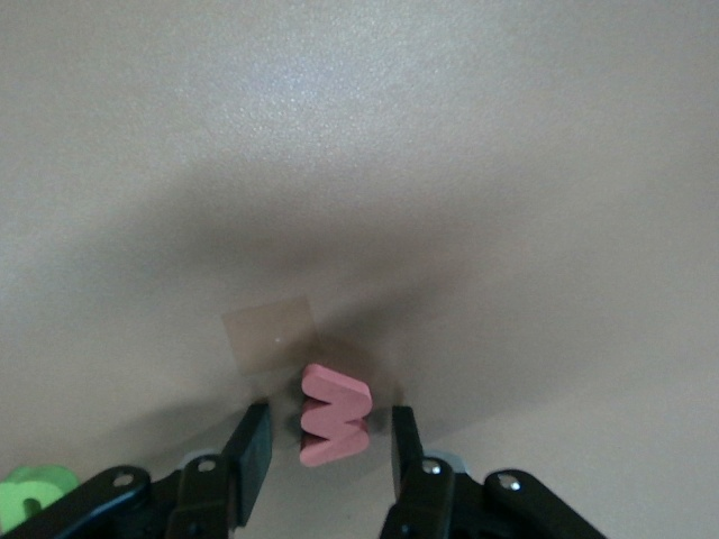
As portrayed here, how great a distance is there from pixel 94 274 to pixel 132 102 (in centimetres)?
5.6

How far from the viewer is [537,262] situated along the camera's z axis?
14.7 cm

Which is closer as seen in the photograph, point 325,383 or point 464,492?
point 464,492

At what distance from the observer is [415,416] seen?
0.518ft

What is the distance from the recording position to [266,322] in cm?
14.7

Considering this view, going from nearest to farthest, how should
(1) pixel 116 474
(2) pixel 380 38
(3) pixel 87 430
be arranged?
(1) pixel 116 474 < (2) pixel 380 38 < (3) pixel 87 430

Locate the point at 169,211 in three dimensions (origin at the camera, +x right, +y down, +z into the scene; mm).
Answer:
(-61, -19, 137)

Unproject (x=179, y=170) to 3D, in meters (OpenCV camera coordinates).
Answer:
(-0.057, -0.031, 0.134)

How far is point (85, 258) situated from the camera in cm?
13.9

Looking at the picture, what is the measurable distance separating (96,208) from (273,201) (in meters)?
0.056

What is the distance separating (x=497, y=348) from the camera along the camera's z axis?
0.503 feet

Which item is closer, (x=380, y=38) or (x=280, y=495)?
(x=380, y=38)

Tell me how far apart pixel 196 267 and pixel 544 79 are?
0.411 ft

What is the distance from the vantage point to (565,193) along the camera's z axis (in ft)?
0.465

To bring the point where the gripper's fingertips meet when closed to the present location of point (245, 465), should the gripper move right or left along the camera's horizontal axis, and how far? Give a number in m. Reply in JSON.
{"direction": "left", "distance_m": 0.023}

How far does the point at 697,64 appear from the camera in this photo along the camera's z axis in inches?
5.30

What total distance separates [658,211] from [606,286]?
1.18 inches

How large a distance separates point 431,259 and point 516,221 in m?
0.030

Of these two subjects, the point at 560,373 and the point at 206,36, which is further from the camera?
the point at 560,373

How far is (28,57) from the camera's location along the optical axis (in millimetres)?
125

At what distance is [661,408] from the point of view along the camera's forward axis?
162mm

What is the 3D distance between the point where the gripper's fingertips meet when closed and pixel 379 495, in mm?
31

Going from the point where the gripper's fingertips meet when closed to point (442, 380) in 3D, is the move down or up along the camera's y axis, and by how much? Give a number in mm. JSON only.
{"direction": "up", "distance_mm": 21}

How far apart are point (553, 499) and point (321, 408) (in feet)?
0.248

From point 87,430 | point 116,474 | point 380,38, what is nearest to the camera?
point 116,474

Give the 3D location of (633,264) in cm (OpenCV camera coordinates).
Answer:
(9.3, -0.2, 14.9)

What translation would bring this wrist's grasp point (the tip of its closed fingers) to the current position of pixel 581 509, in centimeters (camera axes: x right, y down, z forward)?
(9.8, 3.5, 0.7)
